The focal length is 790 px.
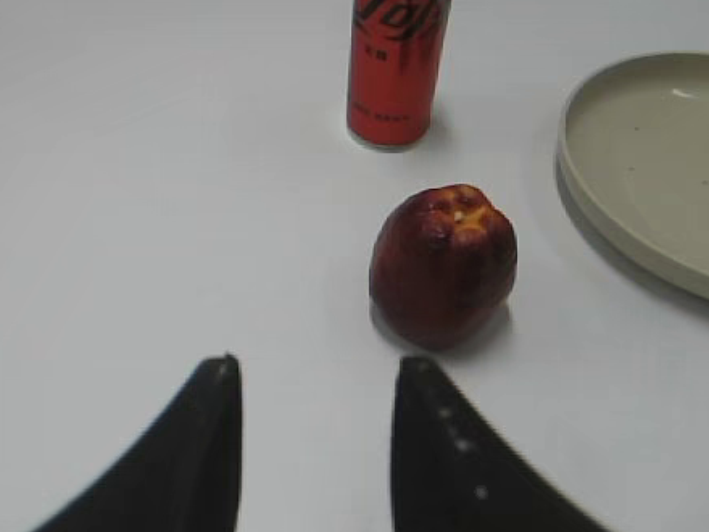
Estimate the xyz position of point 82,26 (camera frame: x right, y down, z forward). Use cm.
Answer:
(-19.9, -17.5, 55.9)

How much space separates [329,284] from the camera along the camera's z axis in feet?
1.351

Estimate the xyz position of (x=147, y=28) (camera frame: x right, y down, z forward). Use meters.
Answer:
(-0.151, -0.173, 0.560)

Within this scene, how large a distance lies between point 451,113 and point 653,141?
0.394 ft

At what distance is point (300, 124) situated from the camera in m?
0.495

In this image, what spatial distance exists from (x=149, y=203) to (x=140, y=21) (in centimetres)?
19.0

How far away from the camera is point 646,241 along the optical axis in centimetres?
40.2

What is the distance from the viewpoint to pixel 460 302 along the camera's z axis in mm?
352

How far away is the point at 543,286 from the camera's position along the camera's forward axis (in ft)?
1.372

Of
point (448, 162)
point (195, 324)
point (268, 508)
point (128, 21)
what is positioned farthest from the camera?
point (128, 21)

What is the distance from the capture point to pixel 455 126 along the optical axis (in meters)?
0.500

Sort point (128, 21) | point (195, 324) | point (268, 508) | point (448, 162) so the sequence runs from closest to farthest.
1. point (268, 508)
2. point (195, 324)
3. point (448, 162)
4. point (128, 21)

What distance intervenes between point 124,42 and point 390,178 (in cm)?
22.9

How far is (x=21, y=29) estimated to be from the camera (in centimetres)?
55.5

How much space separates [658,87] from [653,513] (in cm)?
28.3

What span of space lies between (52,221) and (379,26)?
21.2cm

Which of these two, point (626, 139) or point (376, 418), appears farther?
point (626, 139)

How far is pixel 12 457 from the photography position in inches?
13.78

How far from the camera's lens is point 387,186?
462 millimetres

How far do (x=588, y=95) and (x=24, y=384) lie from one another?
35.8 cm

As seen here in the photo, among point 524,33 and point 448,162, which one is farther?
point 524,33

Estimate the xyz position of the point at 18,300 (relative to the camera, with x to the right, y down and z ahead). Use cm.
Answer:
(-17.3, 1.8, 40.1)

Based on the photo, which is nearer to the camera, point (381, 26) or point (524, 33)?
point (381, 26)
